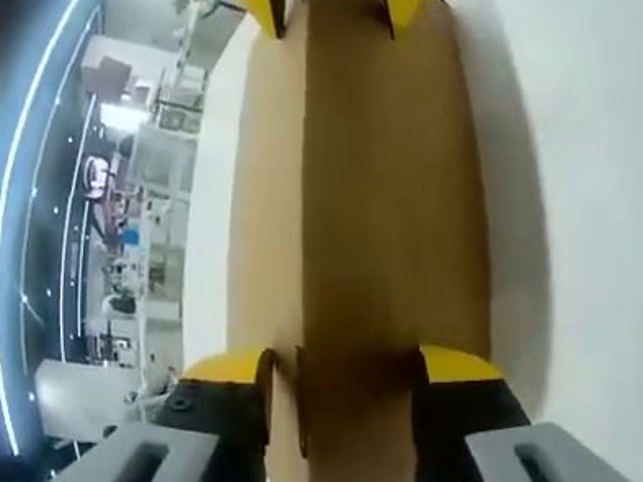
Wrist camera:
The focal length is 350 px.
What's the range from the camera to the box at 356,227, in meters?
0.11 m or so.
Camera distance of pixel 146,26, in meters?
4.89 m, roughly.
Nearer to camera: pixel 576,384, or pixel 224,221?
Pixel 576,384.
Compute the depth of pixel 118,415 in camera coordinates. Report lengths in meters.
The depth is 4.16 m.
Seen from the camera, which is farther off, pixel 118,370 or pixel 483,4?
The farther one is pixel 118,370.
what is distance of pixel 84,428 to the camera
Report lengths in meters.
Around 3.74 m.
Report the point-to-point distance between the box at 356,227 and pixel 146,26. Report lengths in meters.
Best guess: 7.02 m.
